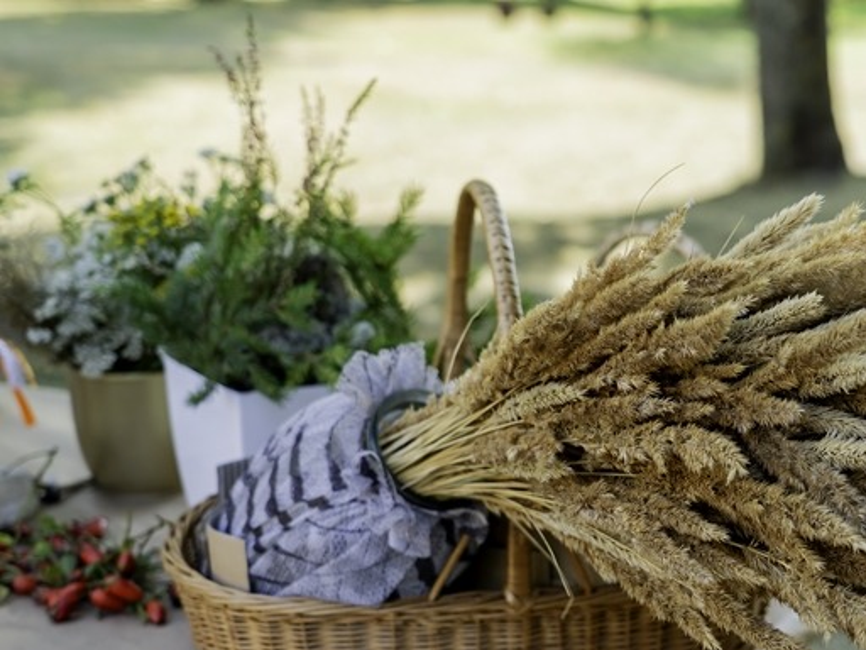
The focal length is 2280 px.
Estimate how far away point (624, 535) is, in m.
1.604
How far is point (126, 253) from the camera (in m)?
2.107
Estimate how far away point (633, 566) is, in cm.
162.0
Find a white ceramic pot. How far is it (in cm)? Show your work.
Position in the image: (220, 425)
Opposite edges: (175, 444), (325, 386)
Apparent size = √((325 - 175)² + (444 - 386)²) = 161 px
Actual size ≈ 14.4 cm
Depth = focal length · actual size / apparent size = 2280 · 14.4 / 161 = 203.9 cm
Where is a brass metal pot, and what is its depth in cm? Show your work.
Position in the image: (126, 430)
Opposite edges: (100, 376), (154, 491)
Apparent size = √((154 - 100)² + (491 - 376)²) = 127 px
Actual size ≈ 12.2 cm
Depth = focal length · actual size / apparent size = 2280 · 12.2 / 127 = 219.0 cm
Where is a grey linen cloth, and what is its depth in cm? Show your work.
Position in the image: (342, 498)
Opposite edges: (312, 596), (386, 352)
Apparent size = √((386 - 312)² + (596 - 352)²) = 255 px
Actual size ≈ 19.7 cm
Depth = focal length · actual size / apparent size = 2280 · 19.7 / 255 = 176.1 cm
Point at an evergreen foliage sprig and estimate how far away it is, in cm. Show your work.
Position in the image: (281, 259)
Opposite edges: (251, 26), (268, 395)
Apparent size = √((268 - 251)² + (395 - 26)²) = 369 px
Actual size ≈ 33.1 cm
Depth = focal length · actual size / apparent size = 2280 · 33.1 / 369 = 204.5 cm
